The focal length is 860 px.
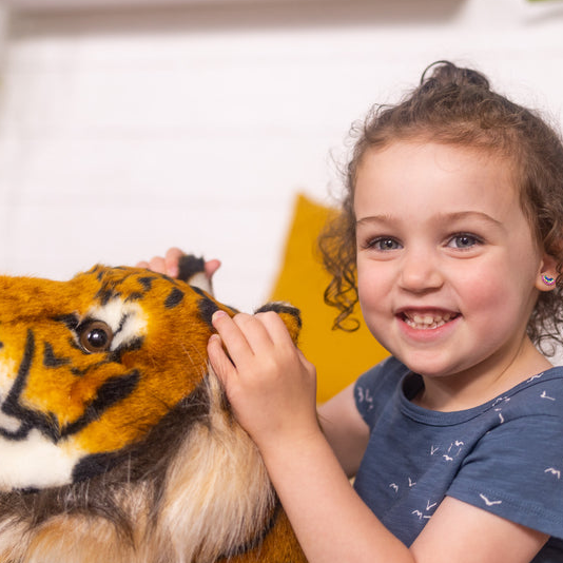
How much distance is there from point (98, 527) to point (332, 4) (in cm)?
138

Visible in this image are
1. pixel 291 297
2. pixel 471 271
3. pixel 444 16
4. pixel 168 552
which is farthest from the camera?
pixel 444 16

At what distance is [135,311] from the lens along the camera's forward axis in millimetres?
680

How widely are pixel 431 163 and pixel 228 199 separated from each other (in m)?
1.09

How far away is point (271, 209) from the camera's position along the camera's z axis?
181 cm

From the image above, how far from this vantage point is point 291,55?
5.88 feet

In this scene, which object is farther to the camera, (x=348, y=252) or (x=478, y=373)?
(x=348, y=252)

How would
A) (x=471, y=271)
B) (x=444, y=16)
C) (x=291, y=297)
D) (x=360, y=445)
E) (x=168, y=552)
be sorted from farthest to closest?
(x=444, y=16)
(x=291, y=297)
(x=360, y=445)
(x=471, y=271)
(x=168, y=552)

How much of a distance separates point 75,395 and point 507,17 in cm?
131

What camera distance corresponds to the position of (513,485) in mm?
687

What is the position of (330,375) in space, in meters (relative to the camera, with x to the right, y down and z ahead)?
(0.07, 0.14, 1.29)

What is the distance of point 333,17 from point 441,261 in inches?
43.9

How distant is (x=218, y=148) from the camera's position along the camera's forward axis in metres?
1.85

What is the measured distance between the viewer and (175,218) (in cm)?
187

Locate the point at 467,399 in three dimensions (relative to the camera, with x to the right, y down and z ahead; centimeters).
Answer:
(18, 11, 83)

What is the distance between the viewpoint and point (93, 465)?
1.99ft

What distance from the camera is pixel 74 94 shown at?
6.40 ft

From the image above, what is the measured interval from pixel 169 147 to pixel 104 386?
132cm

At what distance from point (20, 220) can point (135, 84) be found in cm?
41

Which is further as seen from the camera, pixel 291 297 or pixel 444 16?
pixel 444 16

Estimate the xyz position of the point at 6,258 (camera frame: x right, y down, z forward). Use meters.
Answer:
(-0.64, -0.05, 1.99)

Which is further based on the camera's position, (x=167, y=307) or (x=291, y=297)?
(x=291, y=297)

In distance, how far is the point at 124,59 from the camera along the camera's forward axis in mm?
1918
